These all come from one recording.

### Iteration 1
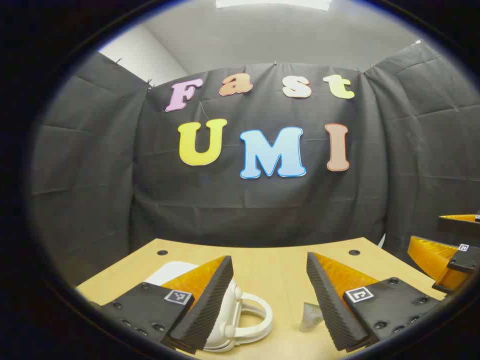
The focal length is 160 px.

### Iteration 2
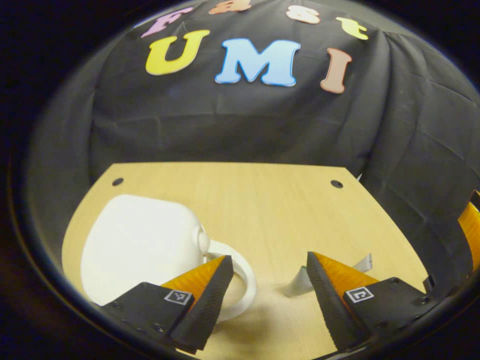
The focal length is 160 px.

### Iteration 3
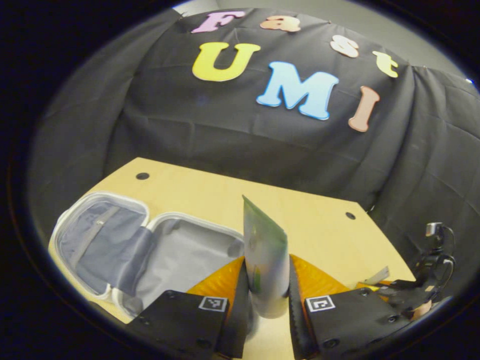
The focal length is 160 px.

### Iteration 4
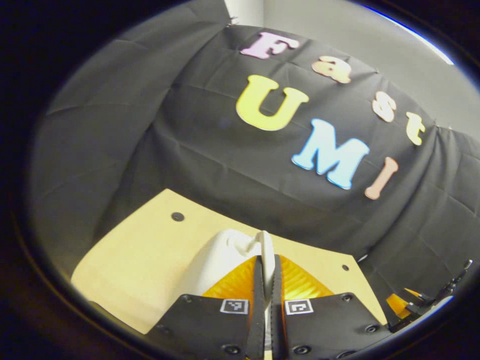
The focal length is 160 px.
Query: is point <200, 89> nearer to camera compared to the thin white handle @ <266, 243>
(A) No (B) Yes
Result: (A) No
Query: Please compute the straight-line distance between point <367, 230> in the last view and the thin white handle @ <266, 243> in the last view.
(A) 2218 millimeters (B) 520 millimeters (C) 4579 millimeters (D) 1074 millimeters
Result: (D) 1074 millimeters
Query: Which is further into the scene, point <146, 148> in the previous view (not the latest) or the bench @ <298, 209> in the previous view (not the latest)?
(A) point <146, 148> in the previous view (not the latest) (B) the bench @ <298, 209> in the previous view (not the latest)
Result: (A) point <146, 148> in the previous view (not the latest)
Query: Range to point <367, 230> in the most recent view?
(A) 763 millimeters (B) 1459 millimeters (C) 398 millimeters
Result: (A) 763 millimeters
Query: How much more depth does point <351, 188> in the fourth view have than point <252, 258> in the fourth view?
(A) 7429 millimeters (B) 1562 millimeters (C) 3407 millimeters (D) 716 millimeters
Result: (D) 716 millimeters
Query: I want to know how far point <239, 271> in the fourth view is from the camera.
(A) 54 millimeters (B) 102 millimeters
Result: (B) 102 millimeters
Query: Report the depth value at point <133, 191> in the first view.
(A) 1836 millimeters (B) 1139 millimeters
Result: (B) 1139 millimeters
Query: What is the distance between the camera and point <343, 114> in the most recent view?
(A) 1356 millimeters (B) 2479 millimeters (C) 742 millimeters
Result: (C) 742 millimeters
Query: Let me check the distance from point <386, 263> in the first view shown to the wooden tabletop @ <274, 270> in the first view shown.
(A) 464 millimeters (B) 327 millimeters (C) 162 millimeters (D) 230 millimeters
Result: (A) 464 millimeters
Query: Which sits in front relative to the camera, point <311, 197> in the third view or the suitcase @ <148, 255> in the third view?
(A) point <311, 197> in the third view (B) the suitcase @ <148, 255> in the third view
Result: (B) the suitcase @ <148, 255> in the third view
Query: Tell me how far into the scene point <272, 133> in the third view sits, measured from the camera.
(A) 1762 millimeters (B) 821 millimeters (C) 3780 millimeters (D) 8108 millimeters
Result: (B) 821 millimeters
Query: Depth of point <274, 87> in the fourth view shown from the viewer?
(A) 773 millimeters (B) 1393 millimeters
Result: (A) 773 millimeters
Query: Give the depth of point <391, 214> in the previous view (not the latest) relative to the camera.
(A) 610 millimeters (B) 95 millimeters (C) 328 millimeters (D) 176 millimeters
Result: (A) 610 millimeters
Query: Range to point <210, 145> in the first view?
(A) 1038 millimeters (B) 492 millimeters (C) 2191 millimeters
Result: (A) 1038 millimeters
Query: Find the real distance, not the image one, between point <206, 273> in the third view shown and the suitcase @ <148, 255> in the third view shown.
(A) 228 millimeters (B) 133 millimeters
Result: (B) 133 millimeters
